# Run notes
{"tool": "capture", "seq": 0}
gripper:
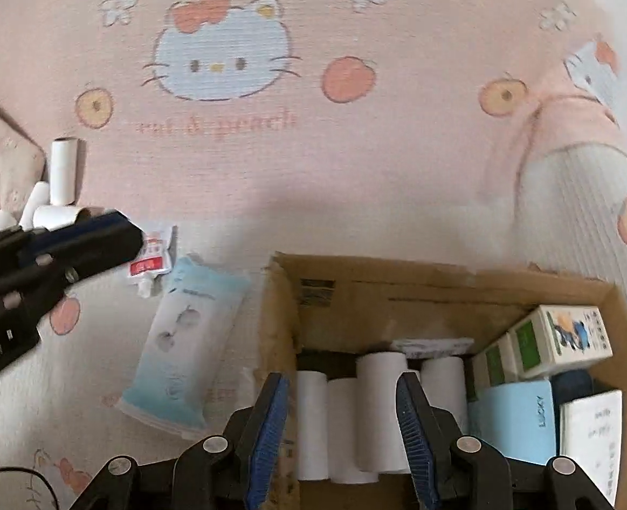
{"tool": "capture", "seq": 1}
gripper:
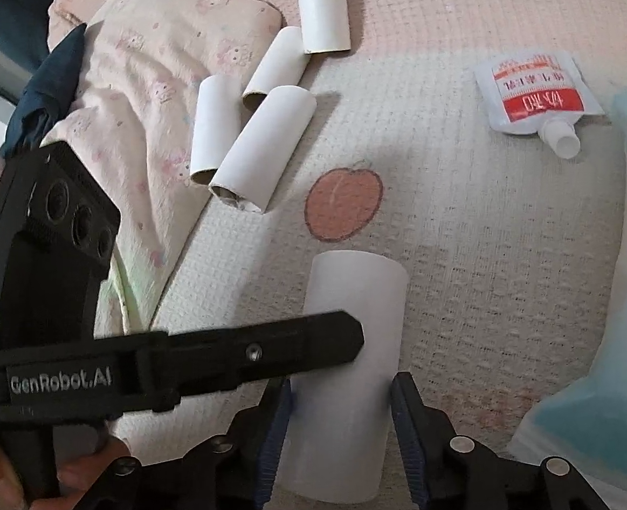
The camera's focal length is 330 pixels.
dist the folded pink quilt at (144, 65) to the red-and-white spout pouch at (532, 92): 354 millimetres
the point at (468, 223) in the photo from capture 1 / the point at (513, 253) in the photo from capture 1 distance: 27 millimetres
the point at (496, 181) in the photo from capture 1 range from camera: 145 millimetres
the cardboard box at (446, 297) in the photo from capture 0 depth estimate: 204 millimetres
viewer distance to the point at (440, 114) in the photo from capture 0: 390 millimetres
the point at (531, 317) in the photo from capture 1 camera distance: 111 millimetres
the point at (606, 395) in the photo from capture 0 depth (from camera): 165 millimetres
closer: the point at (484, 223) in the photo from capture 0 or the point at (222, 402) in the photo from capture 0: the point at (222, 402) in the photo from capture 0
